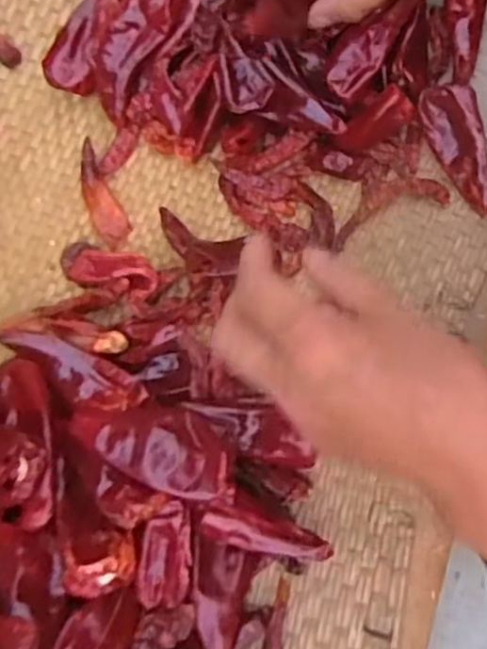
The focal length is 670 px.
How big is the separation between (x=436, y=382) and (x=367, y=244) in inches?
6.94

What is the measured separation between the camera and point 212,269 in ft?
1.376

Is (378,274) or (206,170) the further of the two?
(206,170)

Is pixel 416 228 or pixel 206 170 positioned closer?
pixel 416 228

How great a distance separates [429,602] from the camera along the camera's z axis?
0.370 metres

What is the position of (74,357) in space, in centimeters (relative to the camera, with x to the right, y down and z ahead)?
(-9.3, 1.5, 41.1)

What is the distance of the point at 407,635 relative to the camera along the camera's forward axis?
1.202 ft

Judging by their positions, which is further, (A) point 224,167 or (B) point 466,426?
(A) point 224,167

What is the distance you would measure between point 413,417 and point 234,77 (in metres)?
0.244

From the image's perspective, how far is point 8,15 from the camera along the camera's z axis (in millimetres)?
474

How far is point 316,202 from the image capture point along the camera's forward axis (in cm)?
42.2

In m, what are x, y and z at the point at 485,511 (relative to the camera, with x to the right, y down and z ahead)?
(0.090, 0.067, 0.255)

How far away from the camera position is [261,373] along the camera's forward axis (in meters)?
0.285

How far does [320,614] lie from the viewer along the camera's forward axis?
0.385 metres

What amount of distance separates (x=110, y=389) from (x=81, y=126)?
18.5 centimetres

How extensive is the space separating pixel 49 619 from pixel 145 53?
306mm

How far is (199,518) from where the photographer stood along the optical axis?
37.6 centimetres

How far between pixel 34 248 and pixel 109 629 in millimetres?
225

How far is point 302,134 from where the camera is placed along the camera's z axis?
0.417 meters

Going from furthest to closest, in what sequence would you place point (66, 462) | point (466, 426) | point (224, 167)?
1. point (224, 167)
2. point (66, 462)
3. point (466, 426)

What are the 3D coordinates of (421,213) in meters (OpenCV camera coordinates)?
(0.111, -0.069, 0.404)

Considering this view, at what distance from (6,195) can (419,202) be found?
0.272m

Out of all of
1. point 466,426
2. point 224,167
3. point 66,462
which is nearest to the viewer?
point 466,426
